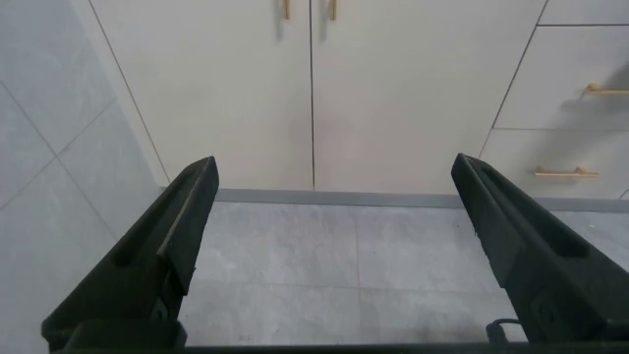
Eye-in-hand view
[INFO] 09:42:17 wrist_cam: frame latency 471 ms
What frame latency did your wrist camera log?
The logged frame latency was 471 ms.
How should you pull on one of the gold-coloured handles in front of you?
Grip the bar firmly between both fingers and pull it slowly straight out from the front.
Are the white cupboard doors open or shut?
They're shut.
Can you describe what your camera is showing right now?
Two dark gripper fingers are spread apart in front of white cabinets with gold-coloured handles, above a grey tiled floor.
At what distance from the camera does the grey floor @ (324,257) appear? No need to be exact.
90 centimetres
